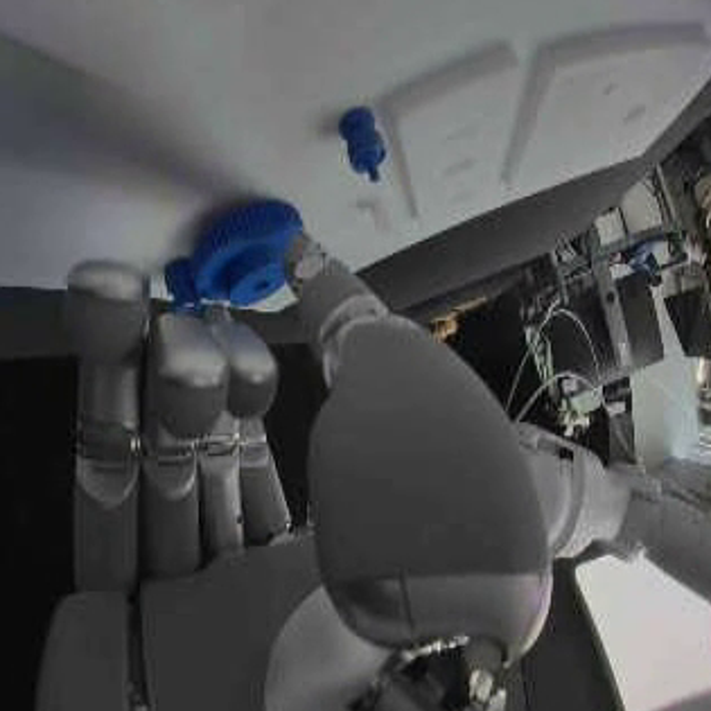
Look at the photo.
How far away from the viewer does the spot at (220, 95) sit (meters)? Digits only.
0.069
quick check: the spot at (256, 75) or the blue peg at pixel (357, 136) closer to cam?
spot at (256, 75)
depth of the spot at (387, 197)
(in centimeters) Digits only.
16.8
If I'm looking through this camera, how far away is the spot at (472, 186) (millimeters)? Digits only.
179
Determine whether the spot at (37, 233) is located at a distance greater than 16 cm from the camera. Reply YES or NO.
NO.
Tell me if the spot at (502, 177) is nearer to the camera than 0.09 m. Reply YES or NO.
NO.
